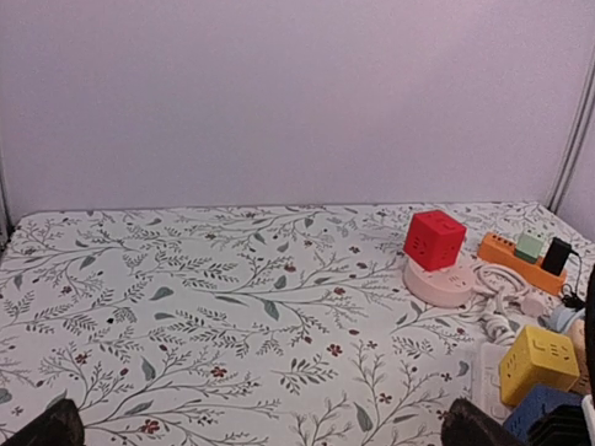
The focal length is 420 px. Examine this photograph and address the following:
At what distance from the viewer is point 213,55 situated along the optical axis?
54.9 centimetres

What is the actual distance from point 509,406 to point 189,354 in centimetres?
32.5

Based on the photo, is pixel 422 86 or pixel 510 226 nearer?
pixel 422 86

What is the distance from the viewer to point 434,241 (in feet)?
1.725

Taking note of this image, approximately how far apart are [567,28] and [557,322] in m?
0.633

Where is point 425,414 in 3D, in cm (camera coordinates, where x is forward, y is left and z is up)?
(37.4, -12.9, -18.9)

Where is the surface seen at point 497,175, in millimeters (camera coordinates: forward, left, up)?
(846, -438, 102)

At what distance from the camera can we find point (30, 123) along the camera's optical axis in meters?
0.503

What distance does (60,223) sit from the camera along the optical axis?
1.836ft

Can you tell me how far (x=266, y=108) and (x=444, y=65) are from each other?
327 millimetres

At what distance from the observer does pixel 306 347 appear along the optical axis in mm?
438

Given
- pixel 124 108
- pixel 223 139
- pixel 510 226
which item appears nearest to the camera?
pixel 124 108

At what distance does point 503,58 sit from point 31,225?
2.854 feet

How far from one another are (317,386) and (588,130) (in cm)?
91.3

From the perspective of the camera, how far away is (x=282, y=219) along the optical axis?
0.670 meters

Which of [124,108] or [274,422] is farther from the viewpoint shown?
[124,108]

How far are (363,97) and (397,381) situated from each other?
44.2 centimetres

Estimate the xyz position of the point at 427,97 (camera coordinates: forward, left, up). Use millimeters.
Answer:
(692, -230, 217)

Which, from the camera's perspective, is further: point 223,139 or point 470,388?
point 223,139

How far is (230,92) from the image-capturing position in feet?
1.917

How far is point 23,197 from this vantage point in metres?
0.553

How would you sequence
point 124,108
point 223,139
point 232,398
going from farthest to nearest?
point 223,139
point 124,108
point 232,398

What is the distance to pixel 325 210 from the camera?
2.361 ft
